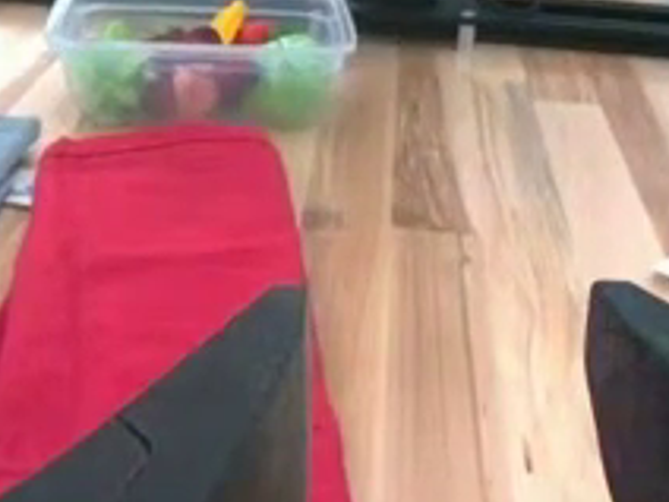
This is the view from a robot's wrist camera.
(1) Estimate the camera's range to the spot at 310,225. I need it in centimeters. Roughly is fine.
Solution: The depth of the spot at 310,225 is 49 cm.
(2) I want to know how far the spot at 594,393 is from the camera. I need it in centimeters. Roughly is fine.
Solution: Along the camera's viewing axis, the spot at 594,393 is 10 cm out.
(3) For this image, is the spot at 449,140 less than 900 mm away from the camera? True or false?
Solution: True.
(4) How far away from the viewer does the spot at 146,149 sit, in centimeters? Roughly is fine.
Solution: From where the picture was taken, the spot at 146,149 is about 51 cm away.
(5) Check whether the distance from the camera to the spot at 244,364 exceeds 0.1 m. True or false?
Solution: False.
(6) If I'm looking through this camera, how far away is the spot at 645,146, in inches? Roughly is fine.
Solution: The spot at 645,146 is at a depth of 23 in.
